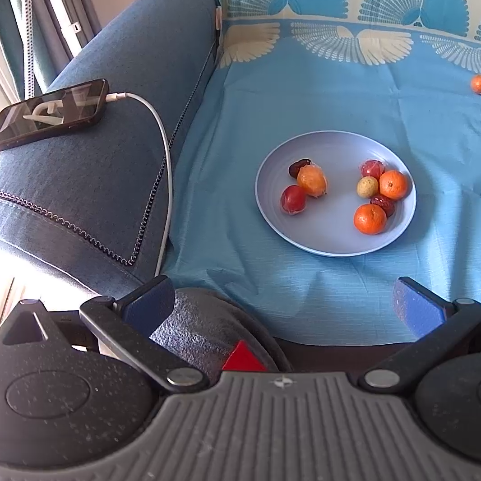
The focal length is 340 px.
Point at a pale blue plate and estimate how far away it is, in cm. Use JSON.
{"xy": [324, 229], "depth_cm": 38.8}
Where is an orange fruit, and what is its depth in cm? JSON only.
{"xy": [369, 219], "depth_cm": 36.8}
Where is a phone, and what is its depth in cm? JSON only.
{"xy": [61, 111], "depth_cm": 29.7}
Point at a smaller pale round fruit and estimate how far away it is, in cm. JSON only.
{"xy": [367, 188], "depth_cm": 40.2}
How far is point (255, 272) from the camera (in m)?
0.357
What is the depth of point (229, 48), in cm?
67.4
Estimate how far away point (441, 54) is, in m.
0.637
